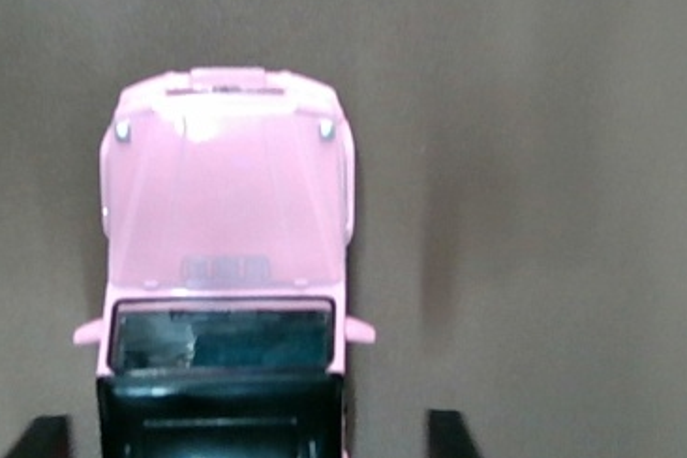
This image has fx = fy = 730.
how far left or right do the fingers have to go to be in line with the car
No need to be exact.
left: 2 mm

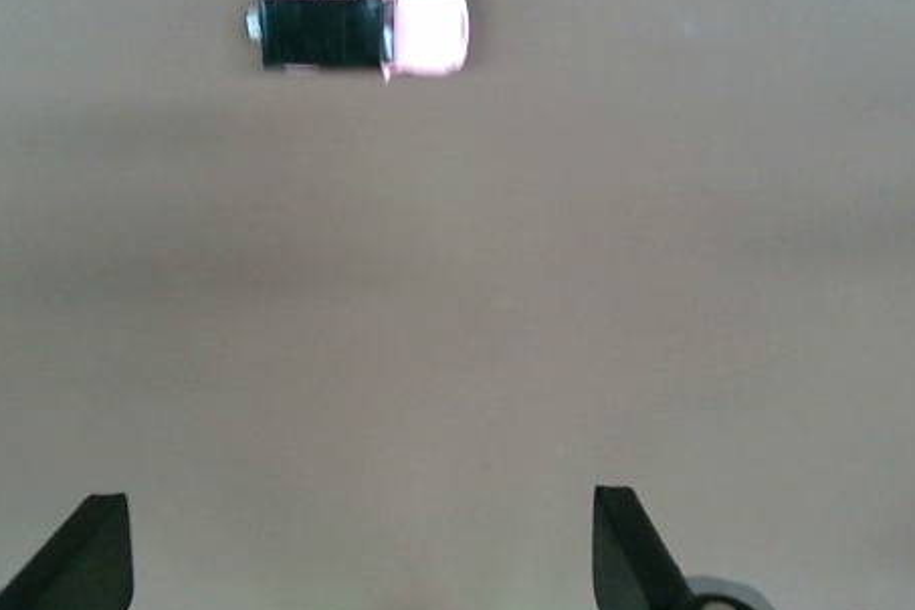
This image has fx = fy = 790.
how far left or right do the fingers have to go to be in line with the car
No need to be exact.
left: 53 mm

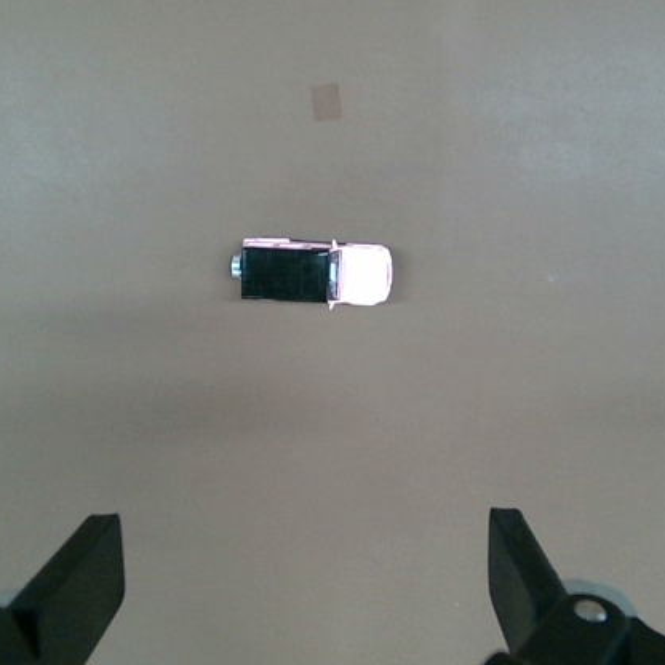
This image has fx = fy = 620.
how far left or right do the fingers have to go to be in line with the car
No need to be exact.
left: 48 mm

